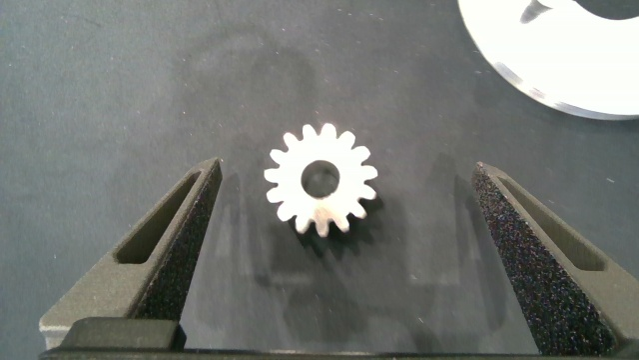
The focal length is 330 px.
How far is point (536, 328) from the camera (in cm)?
8.6
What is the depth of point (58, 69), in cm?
15.6
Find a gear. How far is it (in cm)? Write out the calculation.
Pixel: (320, 155)
Edge pixels: (320, 131), (320, 235)
Size in the image = 235 - 131 = 104 px
Physical size ~ 3.9 cm
Distance = focal length * physical size / size in the image = 330 * 3.9 / 104 = 12.4 cm
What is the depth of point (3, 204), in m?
0.149
